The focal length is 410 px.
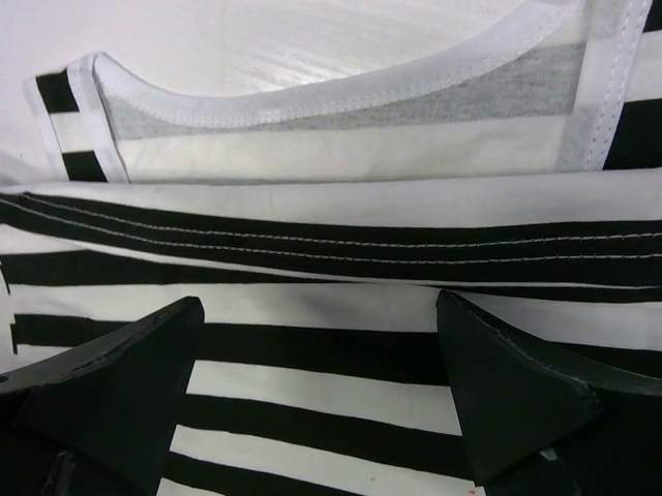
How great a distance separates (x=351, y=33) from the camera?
0.462ft

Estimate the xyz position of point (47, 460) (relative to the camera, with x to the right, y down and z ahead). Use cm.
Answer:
(-4.9, 3.6, 6.7)

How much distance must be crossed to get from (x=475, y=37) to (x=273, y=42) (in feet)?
0.242

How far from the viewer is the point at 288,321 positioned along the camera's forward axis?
173 mm

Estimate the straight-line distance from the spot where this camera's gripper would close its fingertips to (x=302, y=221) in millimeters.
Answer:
33

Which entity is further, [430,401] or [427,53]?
[430,401]

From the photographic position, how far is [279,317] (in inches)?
6.85

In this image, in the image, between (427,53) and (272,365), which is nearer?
(427,53)

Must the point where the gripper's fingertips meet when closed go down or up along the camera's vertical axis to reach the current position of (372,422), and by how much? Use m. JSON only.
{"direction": "down", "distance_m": 0.052}

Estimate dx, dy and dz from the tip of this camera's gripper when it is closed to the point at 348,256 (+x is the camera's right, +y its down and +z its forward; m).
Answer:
(0.010, -0.017, 0.003)

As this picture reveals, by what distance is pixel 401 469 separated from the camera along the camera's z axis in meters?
0.166

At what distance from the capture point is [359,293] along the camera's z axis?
0.158 meters

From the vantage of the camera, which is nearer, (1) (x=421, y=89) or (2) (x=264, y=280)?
(1) (x=421, y=89)

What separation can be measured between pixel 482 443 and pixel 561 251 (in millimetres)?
64

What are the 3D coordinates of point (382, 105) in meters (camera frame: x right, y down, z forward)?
(0.016, -0.051, 0.141)

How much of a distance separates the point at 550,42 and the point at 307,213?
3.81 inches

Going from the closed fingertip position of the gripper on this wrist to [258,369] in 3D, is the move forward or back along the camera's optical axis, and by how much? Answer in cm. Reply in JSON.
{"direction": "forward", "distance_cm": 3.5}

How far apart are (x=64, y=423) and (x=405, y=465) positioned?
5.23 inches

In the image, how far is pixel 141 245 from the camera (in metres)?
0.181

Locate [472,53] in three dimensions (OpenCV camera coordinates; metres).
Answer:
(0.043, -0.063, 0.127)

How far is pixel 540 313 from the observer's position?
0.440 ft

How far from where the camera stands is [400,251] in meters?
0.145

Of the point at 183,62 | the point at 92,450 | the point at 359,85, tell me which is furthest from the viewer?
the point at 183,62

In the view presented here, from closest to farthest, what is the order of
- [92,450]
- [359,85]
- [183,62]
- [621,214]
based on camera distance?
[92,450]
[621,214]
[359,85]
[183,62]

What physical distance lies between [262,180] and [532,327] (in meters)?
0.115

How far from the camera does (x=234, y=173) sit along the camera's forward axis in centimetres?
17.0

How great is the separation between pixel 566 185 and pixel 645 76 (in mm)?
35
